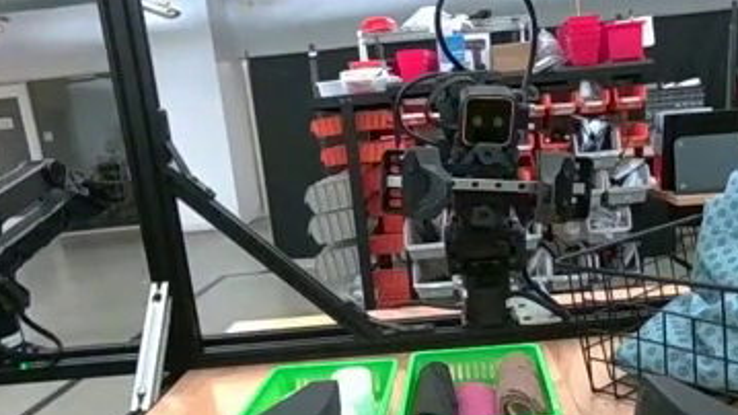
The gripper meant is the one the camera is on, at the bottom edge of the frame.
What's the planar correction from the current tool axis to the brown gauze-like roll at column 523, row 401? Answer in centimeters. 5.8 centimeters right, then 17.9 centimeters down
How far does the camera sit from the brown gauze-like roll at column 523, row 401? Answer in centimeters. ~46.1 centimeters
